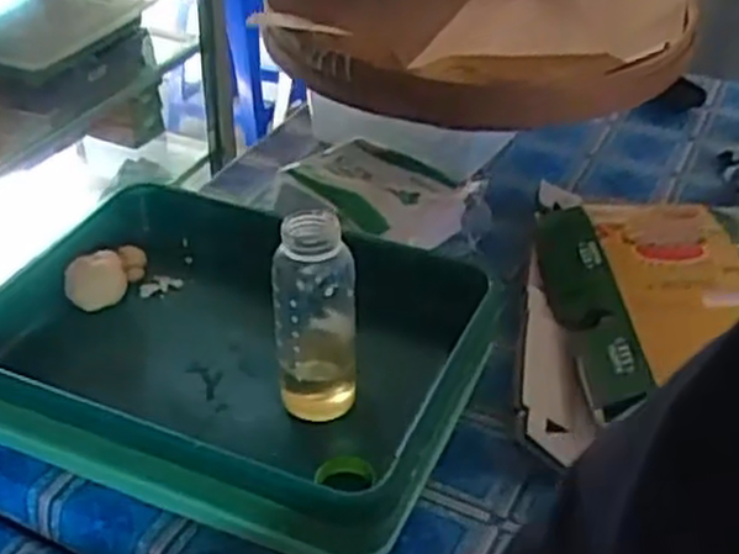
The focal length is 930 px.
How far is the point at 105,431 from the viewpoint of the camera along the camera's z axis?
2.012 feet

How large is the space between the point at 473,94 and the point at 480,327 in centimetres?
27.7

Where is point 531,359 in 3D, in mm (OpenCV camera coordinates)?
(134, 69, 782)

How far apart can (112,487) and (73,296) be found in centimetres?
17.6

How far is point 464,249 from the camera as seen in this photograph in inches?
37.05

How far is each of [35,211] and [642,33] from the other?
52.75 inches

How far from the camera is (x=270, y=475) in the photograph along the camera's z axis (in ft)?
1.874

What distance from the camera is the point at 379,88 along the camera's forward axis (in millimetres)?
894

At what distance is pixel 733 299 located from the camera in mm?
792

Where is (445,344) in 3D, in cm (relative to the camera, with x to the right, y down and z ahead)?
(6.2, 5.6, 76.2)

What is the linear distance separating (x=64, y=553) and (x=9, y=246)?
1413 millimetres

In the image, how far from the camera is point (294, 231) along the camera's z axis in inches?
23.94

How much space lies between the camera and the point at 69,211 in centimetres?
197.3

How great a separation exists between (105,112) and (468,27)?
78.6 cm

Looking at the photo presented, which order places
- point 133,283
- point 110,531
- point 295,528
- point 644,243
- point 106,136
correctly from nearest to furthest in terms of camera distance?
1. point 295,528
2. point 110,531
3. point 133,283
4. point 644,243
5. point 106,136

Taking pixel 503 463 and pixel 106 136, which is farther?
pixel 106 136

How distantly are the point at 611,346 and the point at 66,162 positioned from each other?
1.397 meters

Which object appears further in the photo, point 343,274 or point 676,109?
point 676,109

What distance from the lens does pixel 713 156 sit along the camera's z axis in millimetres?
1080

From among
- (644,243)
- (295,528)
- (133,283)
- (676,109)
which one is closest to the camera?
(295,528)

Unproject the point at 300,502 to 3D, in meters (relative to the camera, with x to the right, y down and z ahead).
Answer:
(-0.043, 0.140, 0.570)

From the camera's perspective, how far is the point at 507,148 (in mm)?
1067
